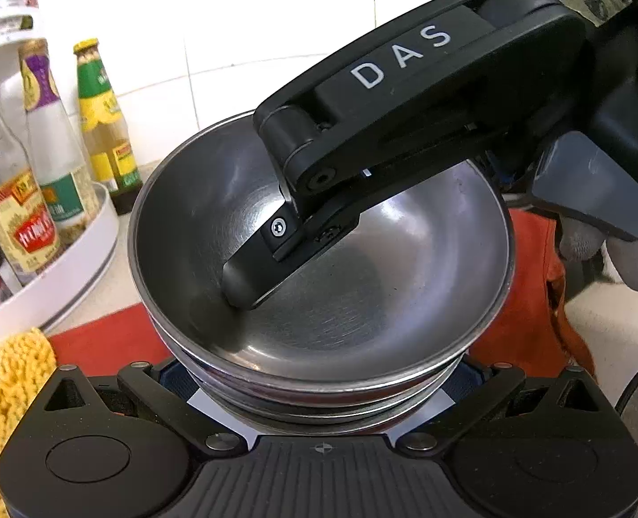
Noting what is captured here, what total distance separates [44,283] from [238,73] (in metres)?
0.381

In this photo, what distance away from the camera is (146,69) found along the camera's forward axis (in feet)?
1.211

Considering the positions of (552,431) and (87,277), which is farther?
(87,277)

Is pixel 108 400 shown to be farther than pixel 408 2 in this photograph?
No

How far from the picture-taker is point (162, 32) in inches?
13.67

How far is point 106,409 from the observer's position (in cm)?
6.3

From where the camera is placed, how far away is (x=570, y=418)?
0.055 metres

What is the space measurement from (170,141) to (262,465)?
0.493m

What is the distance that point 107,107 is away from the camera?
317mm

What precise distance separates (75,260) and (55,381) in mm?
219

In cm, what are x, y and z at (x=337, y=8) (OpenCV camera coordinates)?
(2.8, -39.2, 41.1)

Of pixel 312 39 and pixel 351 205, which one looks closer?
pixel 351 205

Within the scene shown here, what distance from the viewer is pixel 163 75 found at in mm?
385

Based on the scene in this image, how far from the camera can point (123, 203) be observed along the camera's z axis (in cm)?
38.8

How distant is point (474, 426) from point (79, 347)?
0.282m

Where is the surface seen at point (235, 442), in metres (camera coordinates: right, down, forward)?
(-0.017, 0.038, 0.060)

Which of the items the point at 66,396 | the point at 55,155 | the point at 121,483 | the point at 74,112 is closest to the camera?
the point at 121,483

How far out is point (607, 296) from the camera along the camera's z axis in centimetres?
20.8

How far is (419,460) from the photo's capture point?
54mm

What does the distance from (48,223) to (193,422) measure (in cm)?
25.8

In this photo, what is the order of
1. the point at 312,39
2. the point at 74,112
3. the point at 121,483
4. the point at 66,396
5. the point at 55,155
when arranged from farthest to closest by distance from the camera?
the point at 312,39 → the point at 74,112 → the point at 55,155 → the point at 66,396 → the point at 121,483

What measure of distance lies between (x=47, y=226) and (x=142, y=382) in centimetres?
23.1

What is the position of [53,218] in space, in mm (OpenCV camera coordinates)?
(-257, -41, 244)
